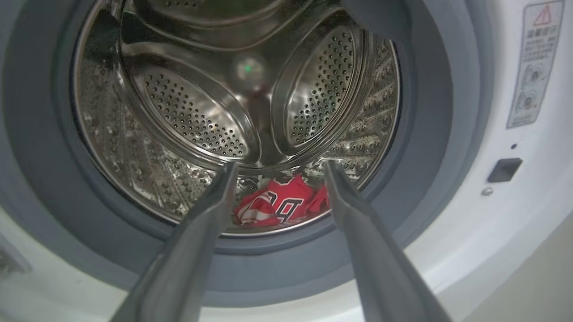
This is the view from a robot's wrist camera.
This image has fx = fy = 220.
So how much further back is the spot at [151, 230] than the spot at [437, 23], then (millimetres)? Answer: 138
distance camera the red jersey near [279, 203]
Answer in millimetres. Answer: 331
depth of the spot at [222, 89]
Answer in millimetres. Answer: 482
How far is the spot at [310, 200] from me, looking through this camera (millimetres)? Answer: 325
